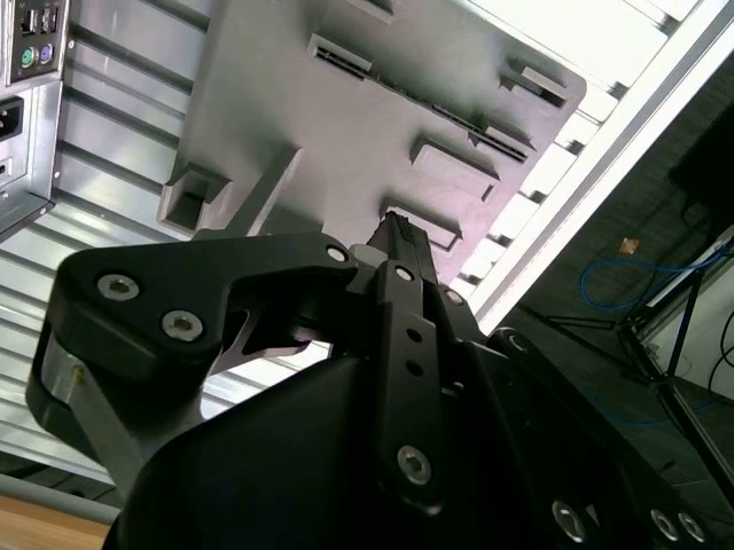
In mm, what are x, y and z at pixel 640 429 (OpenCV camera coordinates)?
(1003, 577, 1641)

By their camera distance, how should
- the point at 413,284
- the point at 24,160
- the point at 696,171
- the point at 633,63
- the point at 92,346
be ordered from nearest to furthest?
1. the point at 92,346
2. the point at 413,284
3. the point at 633,63
4. the point at 24,160
5. the point at 696,171

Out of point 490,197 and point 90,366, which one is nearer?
point 90,366

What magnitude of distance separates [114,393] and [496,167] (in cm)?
27.0

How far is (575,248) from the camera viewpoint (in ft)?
4.03

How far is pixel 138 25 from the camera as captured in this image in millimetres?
269

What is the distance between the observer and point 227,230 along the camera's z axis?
199mm

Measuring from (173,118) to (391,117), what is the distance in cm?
14.4

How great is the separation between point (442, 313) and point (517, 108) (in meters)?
0.20

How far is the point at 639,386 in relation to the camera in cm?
151.7

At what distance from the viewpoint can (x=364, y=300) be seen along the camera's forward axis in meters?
0.12

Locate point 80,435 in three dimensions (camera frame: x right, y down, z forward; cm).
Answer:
(-5.3, 3.0, 8.3)

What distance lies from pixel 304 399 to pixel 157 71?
11.04 inches

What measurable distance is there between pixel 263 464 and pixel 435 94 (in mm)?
256

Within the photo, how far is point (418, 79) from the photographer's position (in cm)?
27.0

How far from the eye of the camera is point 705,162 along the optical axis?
1.07 metres

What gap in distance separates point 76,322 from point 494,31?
261 mm

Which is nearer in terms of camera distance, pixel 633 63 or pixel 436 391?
pixel 436 391

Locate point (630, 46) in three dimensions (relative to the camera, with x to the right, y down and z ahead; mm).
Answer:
(153, -130, 259)

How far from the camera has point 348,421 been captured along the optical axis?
7.8 cm

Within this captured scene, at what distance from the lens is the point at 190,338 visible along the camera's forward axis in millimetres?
74

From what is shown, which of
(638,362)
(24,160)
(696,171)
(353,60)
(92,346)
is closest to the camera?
(92,346)

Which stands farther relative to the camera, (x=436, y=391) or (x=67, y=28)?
(x=67, y=28)
